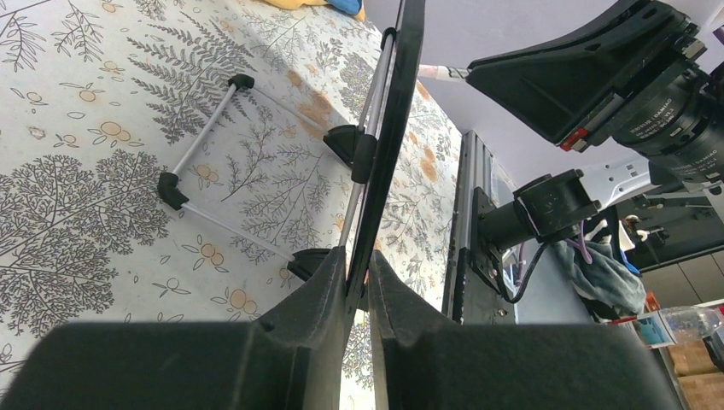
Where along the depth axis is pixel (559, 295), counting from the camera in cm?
72.5 centimetres

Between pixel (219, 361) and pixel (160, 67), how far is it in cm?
30.5 centimetres

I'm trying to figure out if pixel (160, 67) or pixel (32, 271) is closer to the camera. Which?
Pixel (32, 271)

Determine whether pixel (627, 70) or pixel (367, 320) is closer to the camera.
Pixel (627, 70)

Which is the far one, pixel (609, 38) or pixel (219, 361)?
Pixel (609, 38)

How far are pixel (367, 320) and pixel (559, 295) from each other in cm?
57.3 centimetres

